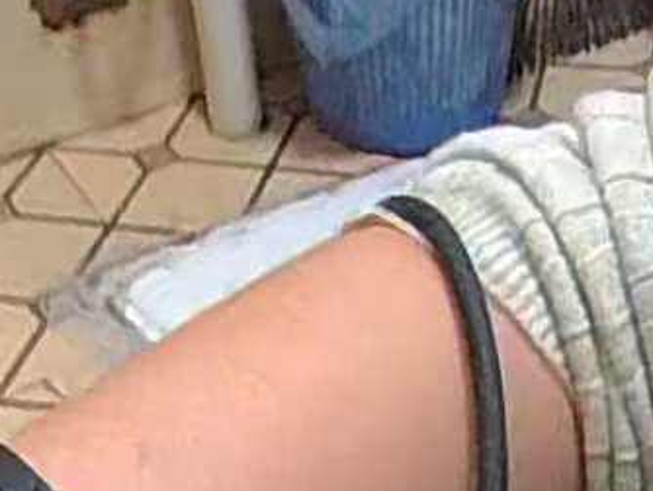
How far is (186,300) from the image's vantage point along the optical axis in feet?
3.374

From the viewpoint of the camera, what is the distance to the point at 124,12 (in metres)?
1.139

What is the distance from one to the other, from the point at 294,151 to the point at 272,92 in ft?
0.242

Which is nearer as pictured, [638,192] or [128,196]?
[638,192]

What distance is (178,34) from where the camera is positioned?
1155mm

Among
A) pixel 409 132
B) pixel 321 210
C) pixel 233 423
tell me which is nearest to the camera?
pixel 233 423

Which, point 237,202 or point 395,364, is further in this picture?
point 237,202

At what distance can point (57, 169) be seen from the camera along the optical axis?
1150 mm

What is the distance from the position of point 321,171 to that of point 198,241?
0.141 m

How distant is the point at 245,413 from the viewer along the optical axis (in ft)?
0.730

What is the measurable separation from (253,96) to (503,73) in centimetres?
22.9

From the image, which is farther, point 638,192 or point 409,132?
point 409,132

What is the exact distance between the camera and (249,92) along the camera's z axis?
119.0 cm

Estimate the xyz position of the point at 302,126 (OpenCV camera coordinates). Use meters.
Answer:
(-0.022, -0.105, 1.186)

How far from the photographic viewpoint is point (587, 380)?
236 millimetres

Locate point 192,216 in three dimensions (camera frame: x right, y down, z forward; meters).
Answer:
(-0.114, -0.025, 1.153)

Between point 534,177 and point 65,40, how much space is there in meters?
0.962

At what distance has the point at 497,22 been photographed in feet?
3.709

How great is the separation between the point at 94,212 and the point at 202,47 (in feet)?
0.590

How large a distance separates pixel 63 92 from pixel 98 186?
0.099m

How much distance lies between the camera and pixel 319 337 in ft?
0.758

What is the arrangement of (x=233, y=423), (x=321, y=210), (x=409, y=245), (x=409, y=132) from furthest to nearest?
(x=409, y=132)
(x=321, y=210)
(x=409, y=245)
(x=233, y=423)

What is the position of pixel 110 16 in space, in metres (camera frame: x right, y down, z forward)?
(-0.183, -0.194, 1.142)
